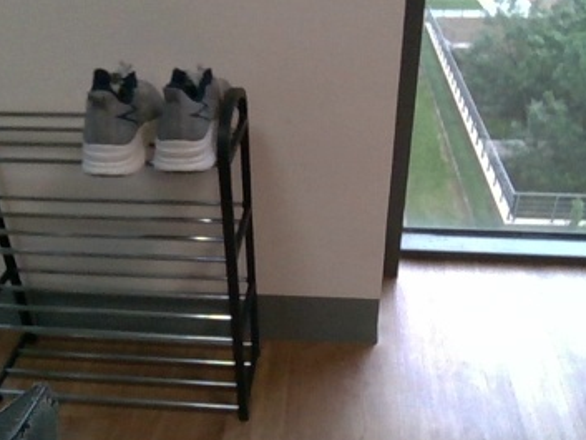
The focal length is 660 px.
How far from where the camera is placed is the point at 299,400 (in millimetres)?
1173

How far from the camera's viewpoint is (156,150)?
90.1 cm

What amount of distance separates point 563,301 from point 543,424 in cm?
39.6

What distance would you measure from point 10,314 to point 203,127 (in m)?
0.67

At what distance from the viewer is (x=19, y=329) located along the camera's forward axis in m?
1.25

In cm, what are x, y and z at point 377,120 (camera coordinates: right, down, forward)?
(12.4, -14.6, 98.9)

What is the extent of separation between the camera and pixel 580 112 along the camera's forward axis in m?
1.45

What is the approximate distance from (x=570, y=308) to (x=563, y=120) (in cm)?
40.7

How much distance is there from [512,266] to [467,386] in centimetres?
44.7

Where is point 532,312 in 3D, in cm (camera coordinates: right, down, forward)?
(51.0, 20.0, 141.2)

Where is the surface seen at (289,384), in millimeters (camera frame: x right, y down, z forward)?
(-6, 305, 1208)

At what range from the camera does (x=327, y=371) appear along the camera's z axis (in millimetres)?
1241

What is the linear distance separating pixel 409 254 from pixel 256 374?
0.54m

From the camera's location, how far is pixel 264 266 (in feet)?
3.72

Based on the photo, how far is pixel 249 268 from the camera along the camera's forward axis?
1.13m

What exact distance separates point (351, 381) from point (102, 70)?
27.48 inches

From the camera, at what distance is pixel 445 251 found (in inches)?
62.35

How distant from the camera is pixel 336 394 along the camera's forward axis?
1191mm
